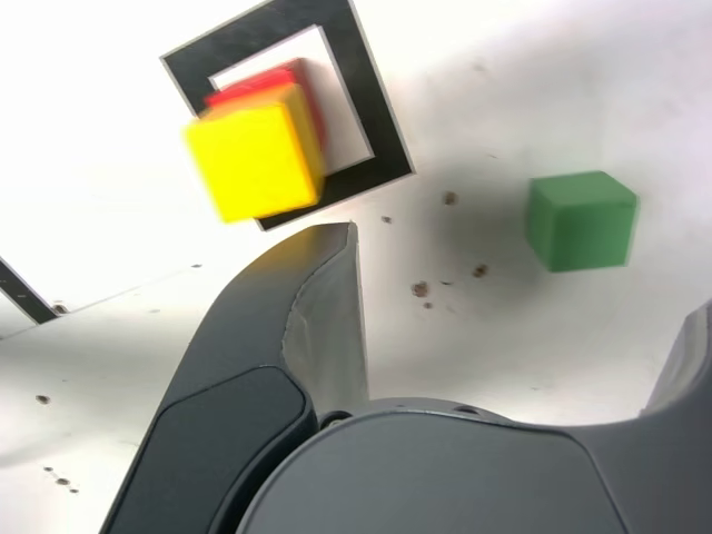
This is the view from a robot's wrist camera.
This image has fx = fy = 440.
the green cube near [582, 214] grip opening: 5.3cm.
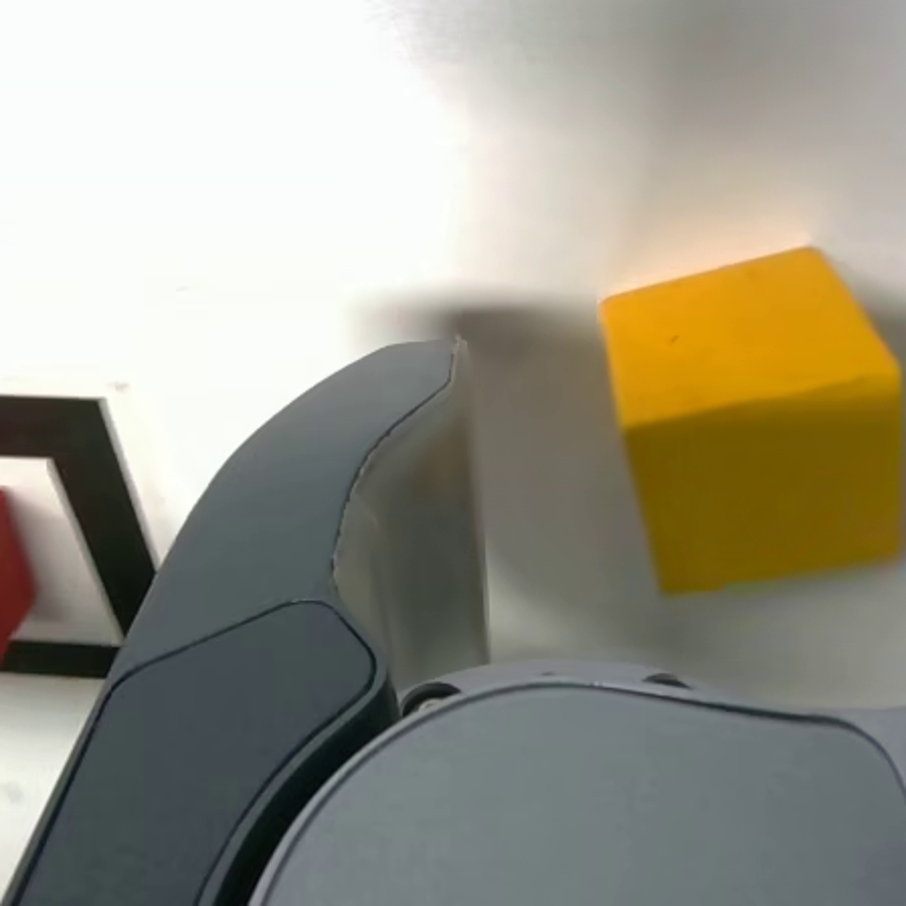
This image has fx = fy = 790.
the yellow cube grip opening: 3.9cm.
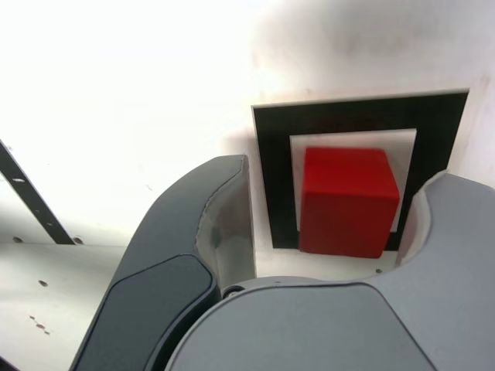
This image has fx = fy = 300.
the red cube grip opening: 4.0cm.
